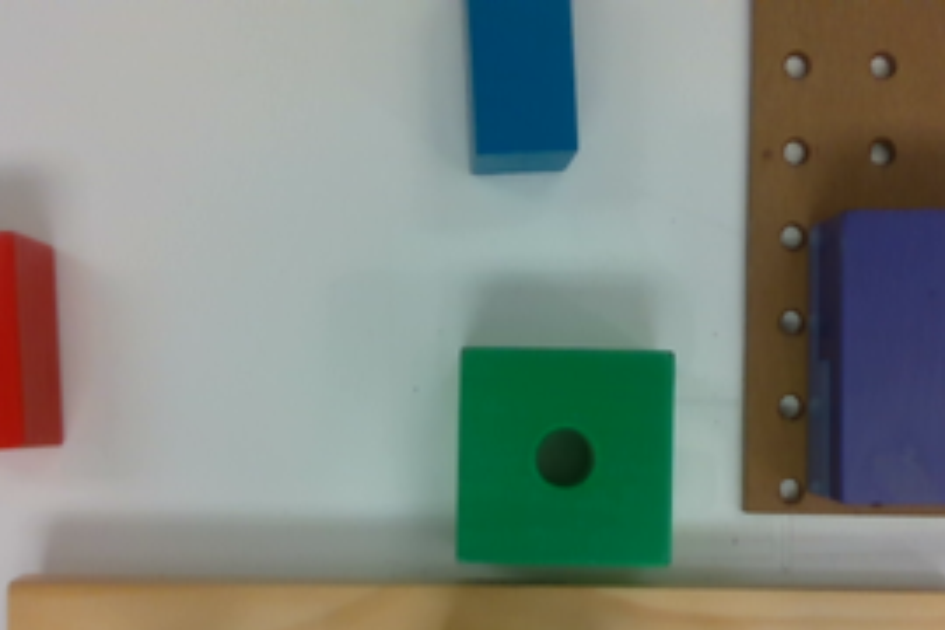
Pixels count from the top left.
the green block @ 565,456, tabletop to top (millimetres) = 30
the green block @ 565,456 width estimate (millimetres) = 58
